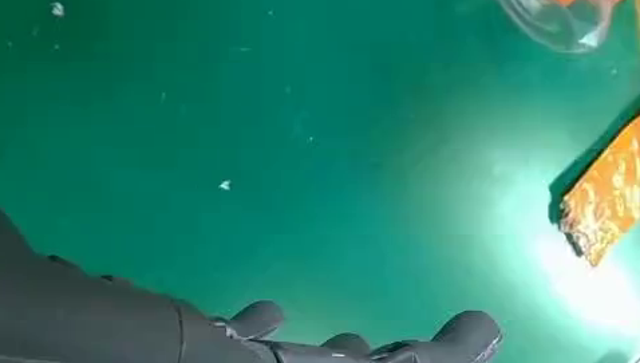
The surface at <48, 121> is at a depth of 8 in.
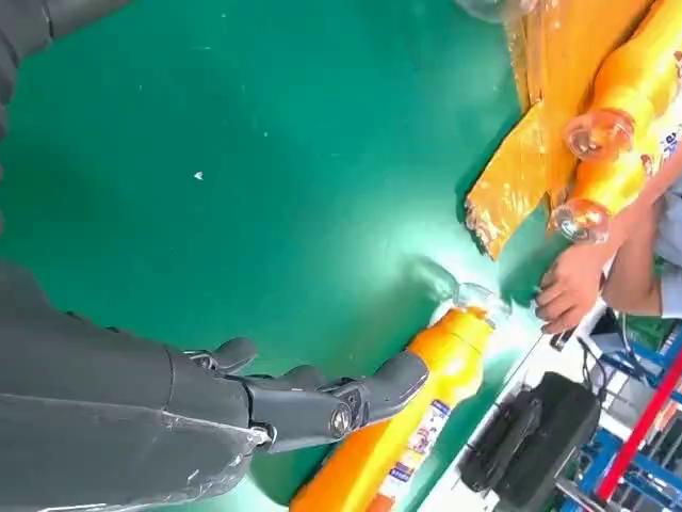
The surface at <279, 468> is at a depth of 17 in.
